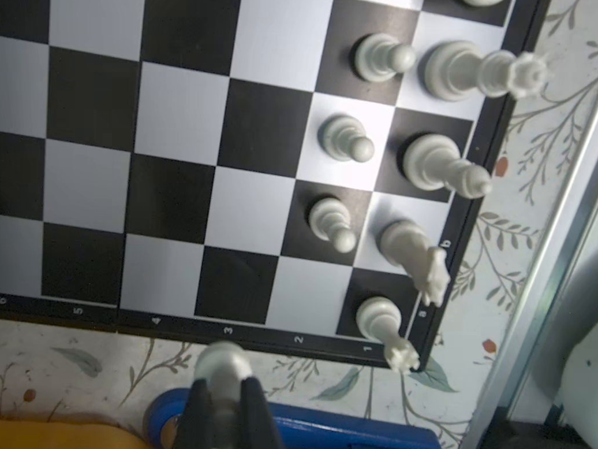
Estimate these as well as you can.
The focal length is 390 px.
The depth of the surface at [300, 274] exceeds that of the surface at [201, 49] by 4.1 centimeters.
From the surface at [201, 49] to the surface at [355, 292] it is 11.3 centimeters.
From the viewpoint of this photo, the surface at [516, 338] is 22.8 centimeters away.
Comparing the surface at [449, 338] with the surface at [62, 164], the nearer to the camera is the surface at [62, 164].
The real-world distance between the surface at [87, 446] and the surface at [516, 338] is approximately 21.9 centimeters.
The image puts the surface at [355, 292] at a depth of 17.9 centimeters.
